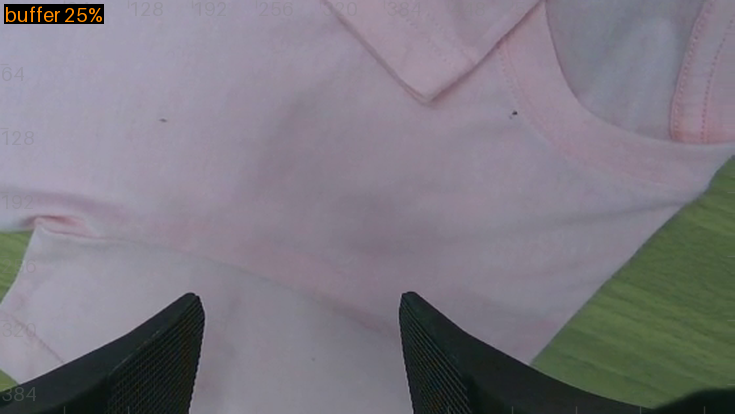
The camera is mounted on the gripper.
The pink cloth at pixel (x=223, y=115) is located 10.5 cm from the end effector's fingertips.
